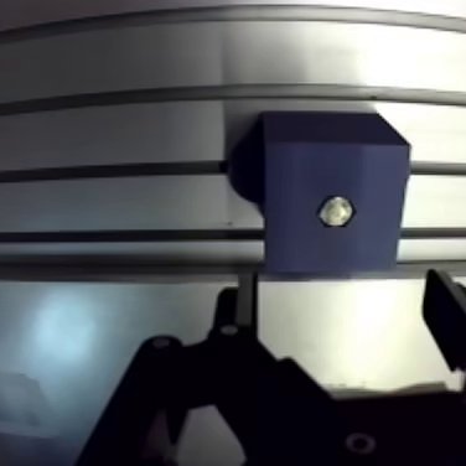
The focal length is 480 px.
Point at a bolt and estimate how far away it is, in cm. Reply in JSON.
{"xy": [336, 210], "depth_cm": 24.4}
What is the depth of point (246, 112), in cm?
29.0
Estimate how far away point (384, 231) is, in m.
0.251
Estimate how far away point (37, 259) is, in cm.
34.1
